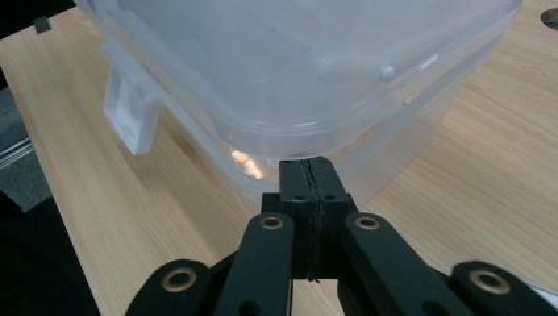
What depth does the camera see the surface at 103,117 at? The depth is 303 mm.
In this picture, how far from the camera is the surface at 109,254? 215 mm, roughly.
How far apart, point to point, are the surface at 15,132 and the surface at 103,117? It's about 1306 mm.
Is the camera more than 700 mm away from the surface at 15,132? Yes
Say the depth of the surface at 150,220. Looks like 229 mm.
